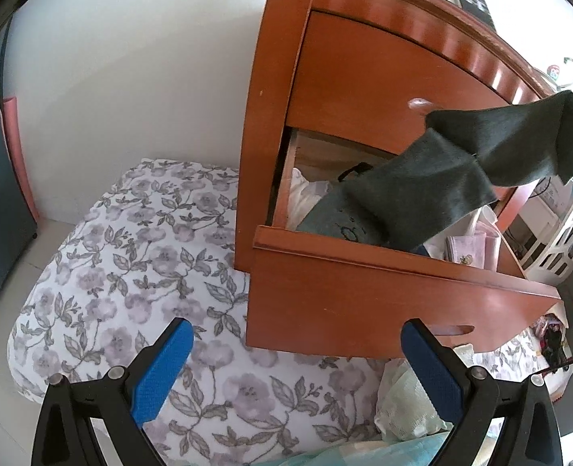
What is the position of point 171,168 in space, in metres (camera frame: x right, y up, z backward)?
(-0.345, 0.196, -0.666)

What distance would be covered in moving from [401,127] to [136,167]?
731mm

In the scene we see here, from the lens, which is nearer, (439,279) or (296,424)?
(439,279)

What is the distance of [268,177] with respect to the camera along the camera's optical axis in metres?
0.319

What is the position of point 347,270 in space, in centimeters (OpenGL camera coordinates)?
(3.6, -2.2, -14.1)

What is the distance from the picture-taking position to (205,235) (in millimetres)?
496

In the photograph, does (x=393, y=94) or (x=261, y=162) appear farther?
(x=261, y=162)

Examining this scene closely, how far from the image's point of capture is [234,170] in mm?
704

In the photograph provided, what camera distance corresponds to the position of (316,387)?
0.310 meters

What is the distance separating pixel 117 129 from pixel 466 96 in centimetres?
92.6

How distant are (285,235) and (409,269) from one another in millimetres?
80

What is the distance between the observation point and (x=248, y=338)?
0.706 feet

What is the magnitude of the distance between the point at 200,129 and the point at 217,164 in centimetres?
12.6

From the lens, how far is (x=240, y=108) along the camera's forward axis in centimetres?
60.3

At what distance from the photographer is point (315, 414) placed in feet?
0.914

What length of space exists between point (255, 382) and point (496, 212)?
19.19 inches

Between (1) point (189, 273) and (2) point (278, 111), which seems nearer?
(2) point (278, 111)

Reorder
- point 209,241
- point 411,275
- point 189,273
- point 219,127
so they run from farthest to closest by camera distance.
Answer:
1. point 219,127
2. point 209,241
3. point 189,273
4. point 411,275

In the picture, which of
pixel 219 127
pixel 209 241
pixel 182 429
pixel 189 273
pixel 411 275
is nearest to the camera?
pixel 411 275

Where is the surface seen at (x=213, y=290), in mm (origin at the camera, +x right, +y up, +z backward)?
(-128, -98, -406)

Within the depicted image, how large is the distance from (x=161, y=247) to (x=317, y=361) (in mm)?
364

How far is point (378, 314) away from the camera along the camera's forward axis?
0.566 ft

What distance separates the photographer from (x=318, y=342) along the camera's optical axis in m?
0.210
